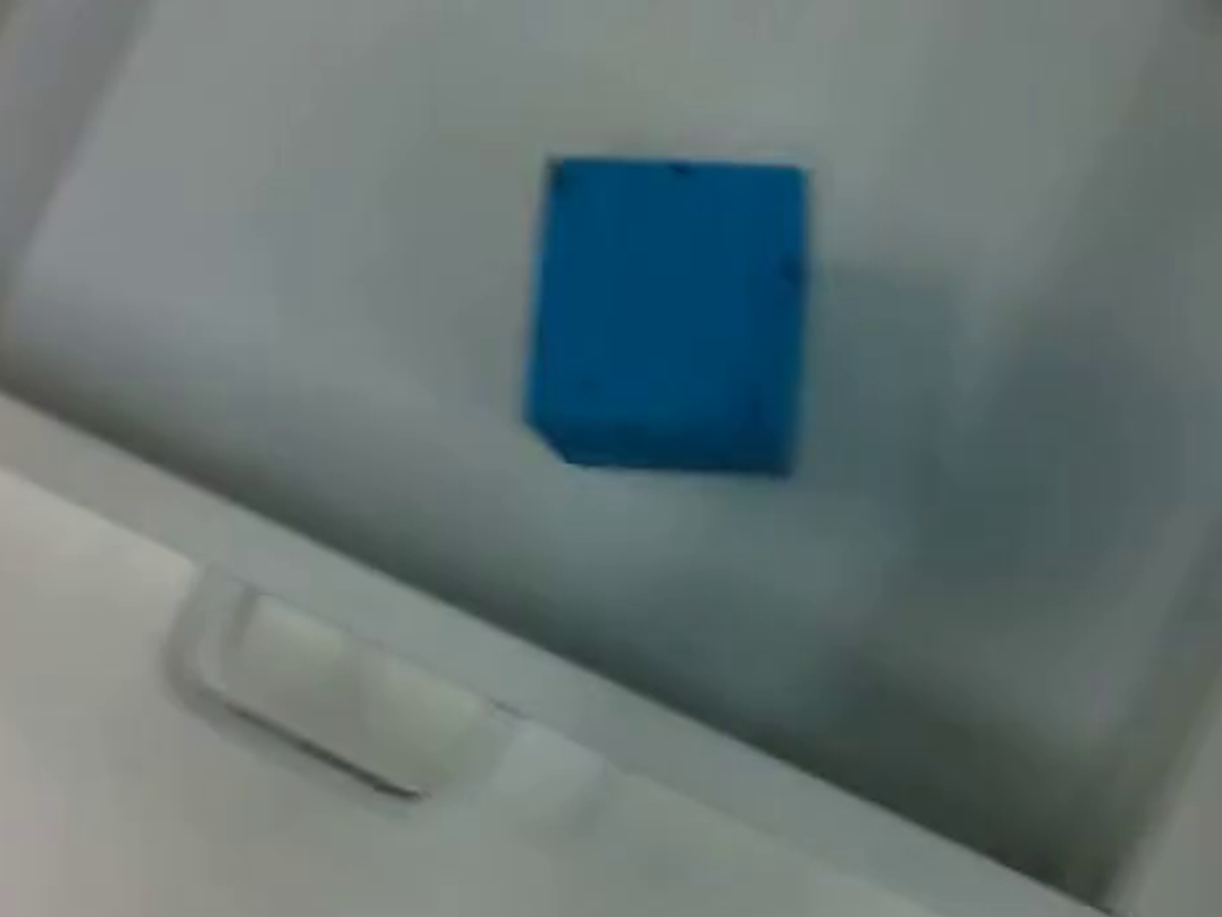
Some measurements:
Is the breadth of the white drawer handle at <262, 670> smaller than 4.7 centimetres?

yes

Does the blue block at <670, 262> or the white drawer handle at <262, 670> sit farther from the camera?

the white drawer handle

